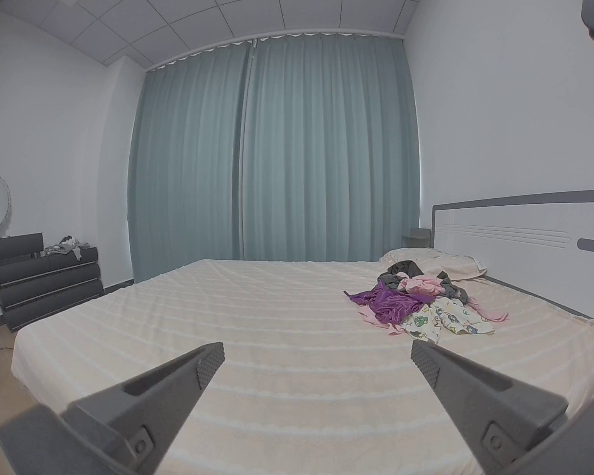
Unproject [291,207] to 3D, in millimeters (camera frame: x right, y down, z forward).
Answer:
(-52, -273, 1838)

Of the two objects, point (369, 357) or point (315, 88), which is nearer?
point (369, 357)

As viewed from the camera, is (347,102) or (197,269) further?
(347,102)

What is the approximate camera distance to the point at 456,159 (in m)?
1.111

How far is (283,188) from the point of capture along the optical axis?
6.020 ft

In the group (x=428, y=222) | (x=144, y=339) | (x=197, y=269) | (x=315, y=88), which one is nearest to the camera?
(x=144, y=339)

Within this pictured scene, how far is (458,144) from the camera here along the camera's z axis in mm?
1066

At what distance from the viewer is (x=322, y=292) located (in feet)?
2.817

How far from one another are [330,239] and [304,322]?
1.289 metres

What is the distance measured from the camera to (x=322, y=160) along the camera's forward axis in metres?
1.777

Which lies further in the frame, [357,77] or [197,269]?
[357,77]

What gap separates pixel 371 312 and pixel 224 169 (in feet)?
6.071

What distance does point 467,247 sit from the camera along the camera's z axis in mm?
991

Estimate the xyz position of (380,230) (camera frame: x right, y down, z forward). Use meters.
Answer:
(0.799, -0.071, 1.814)

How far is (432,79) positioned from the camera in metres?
1.245

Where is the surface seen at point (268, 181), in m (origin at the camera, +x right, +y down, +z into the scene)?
(-0.271, -0.523, 1.847)

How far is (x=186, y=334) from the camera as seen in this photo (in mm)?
506

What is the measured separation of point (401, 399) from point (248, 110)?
231.5cm

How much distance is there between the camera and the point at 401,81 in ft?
5.314

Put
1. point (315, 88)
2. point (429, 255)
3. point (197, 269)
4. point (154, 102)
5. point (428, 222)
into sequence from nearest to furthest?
point (429, 255)
point (197, 269)
point (428, 222)
point (315, 88)
point (154, 102)

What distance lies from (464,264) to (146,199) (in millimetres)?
2978

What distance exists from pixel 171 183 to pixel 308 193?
149.5cm

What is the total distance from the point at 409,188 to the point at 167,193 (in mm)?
2519
